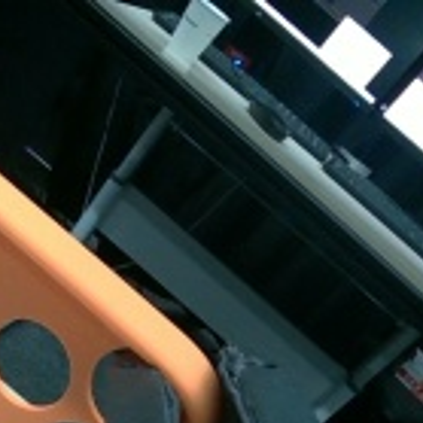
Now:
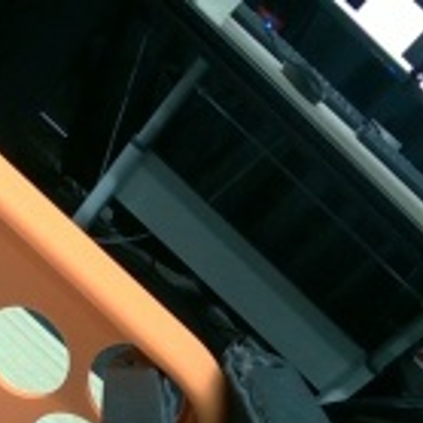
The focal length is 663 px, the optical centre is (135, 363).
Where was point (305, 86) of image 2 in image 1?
[269, 123]
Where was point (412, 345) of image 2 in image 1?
[390, 363]
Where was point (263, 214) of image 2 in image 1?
[242, 240]
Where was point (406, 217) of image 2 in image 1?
[366, 249]
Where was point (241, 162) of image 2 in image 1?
[219, 192]
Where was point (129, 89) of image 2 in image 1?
[108, 125]
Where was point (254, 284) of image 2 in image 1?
[235, 309]
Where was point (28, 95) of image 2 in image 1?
[12, 133]
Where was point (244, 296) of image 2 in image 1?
[227, 321]
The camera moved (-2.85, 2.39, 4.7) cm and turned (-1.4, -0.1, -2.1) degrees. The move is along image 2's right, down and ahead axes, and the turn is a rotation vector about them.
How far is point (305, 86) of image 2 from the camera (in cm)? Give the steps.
In image 1: (269, 123)
Lens distortion: small
Without the rotation = (269, 123) rotated by (1.4, 0.1, 2.1) degrees = (281, 110)
Parallax in x = 281 - 305 = -24 px
Pixels from centre = 281 - 135 = 146 px
Depth = (focal length * move right - pixels from centre * move ahead) / parallax = (663 * (-2.85) - 146 * 4.7) / (-24) = (-1889.55 - 686.2) / (-24) = -2575.75 / (-24) = 107.3 cm
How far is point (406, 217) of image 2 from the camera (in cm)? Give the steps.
In image 1: (366, 249)
Lens distortion: small
Without the rotation = (366, 249) rotated by (1.4, 0.1, 2.1) degrees = (373, 241)
Parallax in x = 373 - 406 = -33 px
Pixels from centre = 373 - 135 = 238 px
Depth = (focal length * move right - pixels from centre * move ahead) / parallax = (663 * (-2.85) - 238 * 4.7) / (-33) = (-1889.55 - 1118.6) / (-33) = -3008.15 / (-33) = 91.2 cm
